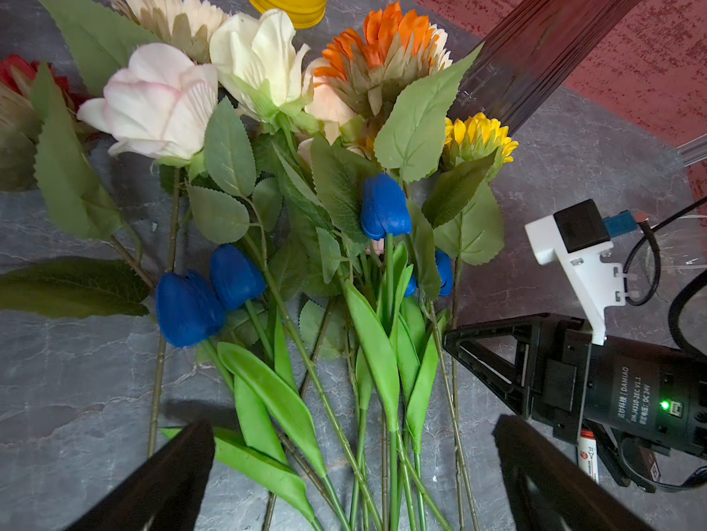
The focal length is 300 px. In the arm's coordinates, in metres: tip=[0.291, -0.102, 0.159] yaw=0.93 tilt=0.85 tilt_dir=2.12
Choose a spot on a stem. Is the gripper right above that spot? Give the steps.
Stem: at (266, 271)
Going straight down, the gripper lands at: (287, 396)
Error right in the picture ≈ -0.019 m
Error up in the picture ≈ 0.079 m
Picture right, in the arm's axes = (cos(yaw), sin(yaw)) = (cos(0.93), sin(0.93)) = (0.598, 0.802)
Picture up, in the arm's axes = (-sin(yaw), cos(yaw)) = (-0.802, 0.598)
Move = error right * picture right + error up * picture up = -0.019 * (0.598, 0.802) + 0.079 * (-0.802, 0.598) = (-0.075, 0.032) m
Target = tip + move = (0.291, -0.102) + (-0.075, 0.032) = (0.216, -0.070) m
Length of the move = sqrt((-0.075)^2 + 0.032^2) = 0.082 m
Lined up (within 0.02 m)? 0.082 >= 0.02, so no
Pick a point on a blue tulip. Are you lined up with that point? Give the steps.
Blue tulip: at (192, 316)
Going straight down, the gripper lands at: (287, 396)
Error right in the picture ≈ -0.061 m
Error up in the picture ≈ 0.045 m
Picture right, in the arm's axes = (cos(yaw), sin(yaw)) = (cos(0.93), sin(0.93)) = (0.598, 0.802)
Picture up, in the arm's axes = (-sin(yaw), cos(yaw)) = (-0.802, 0.598)
Move = error right * picture right + error up * picture up = -0.061 * (0.598, 0.802) + 0.045 * (-0.802, 0.598) = (-0.073, -0.022) m
Target = tip + move = (0.291, -0.102) + (-0.073, -0.022) = (0.218, -0.124) m
Length of the move = sqrt((-0.073)^2 + (-0.022)^2) = 0.076 m
Lined up (within 0.02 m)? 0.076 >= 0.02, so no
